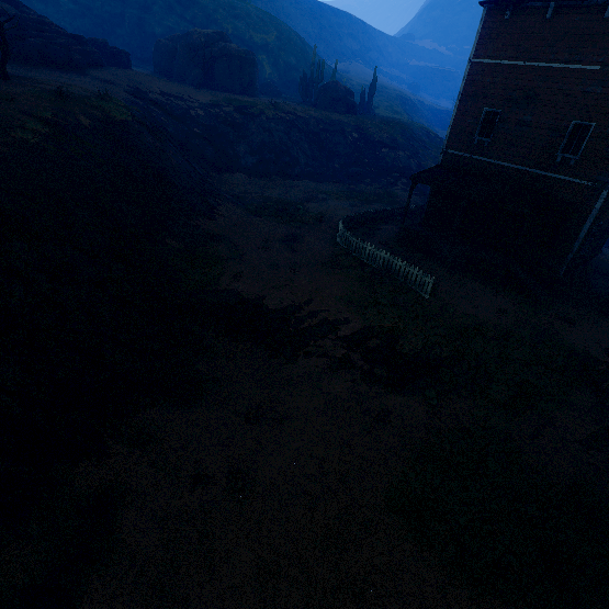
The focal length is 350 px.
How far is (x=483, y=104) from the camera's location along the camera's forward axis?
56.2 feet

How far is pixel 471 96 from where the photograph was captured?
57.2 ft

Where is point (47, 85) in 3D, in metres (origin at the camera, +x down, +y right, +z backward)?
(-11.79, -13.79, -20.14)

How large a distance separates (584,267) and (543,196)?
8346 millimetres

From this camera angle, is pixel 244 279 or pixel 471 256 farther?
pixel 471 256

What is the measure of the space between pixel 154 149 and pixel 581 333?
21.8 m

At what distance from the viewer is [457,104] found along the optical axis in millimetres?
18031

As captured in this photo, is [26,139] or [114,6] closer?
[26,139]

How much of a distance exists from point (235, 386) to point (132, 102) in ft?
78.6

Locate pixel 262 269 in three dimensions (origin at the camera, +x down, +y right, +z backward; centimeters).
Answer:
(-155, -184, -1590)

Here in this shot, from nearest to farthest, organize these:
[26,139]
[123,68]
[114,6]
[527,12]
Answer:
[26,139]
[527,12]
[123,68]
[114,6]

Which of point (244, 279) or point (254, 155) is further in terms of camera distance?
point (254, 155)

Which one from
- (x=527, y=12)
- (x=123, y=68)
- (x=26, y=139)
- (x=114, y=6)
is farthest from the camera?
(x=114, y=6)

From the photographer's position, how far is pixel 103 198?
13.8 meters

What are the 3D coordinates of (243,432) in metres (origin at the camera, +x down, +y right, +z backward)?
(3.84, -1.82, -10.46)

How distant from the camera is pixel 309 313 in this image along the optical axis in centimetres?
1406

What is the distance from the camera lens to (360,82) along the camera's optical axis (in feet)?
231

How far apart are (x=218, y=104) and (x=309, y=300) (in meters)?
26.3

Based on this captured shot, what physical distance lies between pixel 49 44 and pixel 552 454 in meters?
37.8

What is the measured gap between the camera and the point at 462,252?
1767 cm

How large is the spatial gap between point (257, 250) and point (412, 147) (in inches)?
1162

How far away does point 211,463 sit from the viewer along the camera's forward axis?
950 centimetres

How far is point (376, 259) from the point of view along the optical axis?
685 inches
